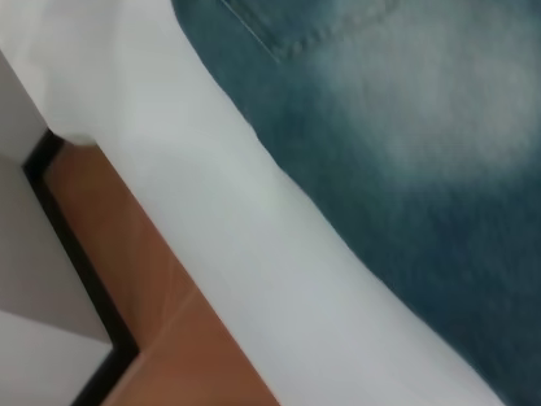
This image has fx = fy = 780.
1. What's the extra depth of the spot at (x=78, y=260) beyond the point at (x=478, y=135)?
Roughly 1499 millimetres.
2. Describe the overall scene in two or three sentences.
A faded blue denim garment lies on a smooth white surface, filling the right side of the view. Beyond the edge of the surface there is a reddish-brown tiled floor, with a dark skirting strip running along a pale wall. The picture is slightly blurry and tilted.
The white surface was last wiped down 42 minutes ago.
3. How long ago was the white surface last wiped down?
42 minutes ago
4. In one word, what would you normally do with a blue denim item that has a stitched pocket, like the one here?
Wear
5. distance camera the spot at (x=8, y=126)
Roughly 1948 millimetres.
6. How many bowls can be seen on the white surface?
There are no bowls on the white surface.
7. How far away does the spot at (x=83, y=21) sit from the point where this was shot?
Roughly 628 millimetres.
8. Estimate the distance that separates the point at (x=478, y=135) and the spot at (x=238, y=394).
Roughly 1098 millimetres.
